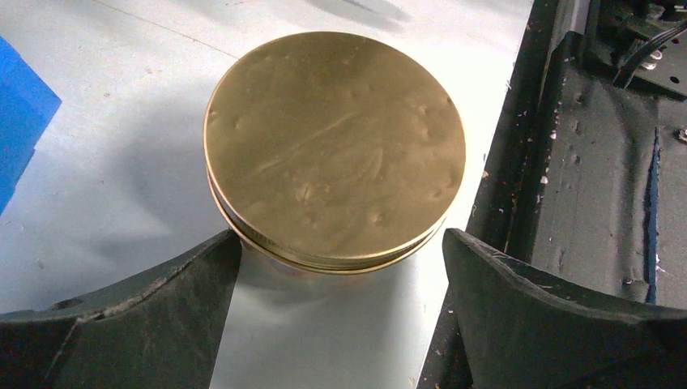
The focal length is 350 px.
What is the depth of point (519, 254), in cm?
16.9
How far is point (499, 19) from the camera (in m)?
0.243
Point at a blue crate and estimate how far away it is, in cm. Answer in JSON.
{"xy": [29, 101], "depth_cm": 13.1}
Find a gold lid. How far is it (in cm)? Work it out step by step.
Position in the image: (334, 139)
Endpoints: (206, 151), (464, 151)
Size in the image = 464 − 206 = 258 px
Physical size ≈ 7.7 cm
Depth = focal length × physical size / size in the image = 350 × 7.7 / 258 = 10.4 cm
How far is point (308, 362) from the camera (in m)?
0.138
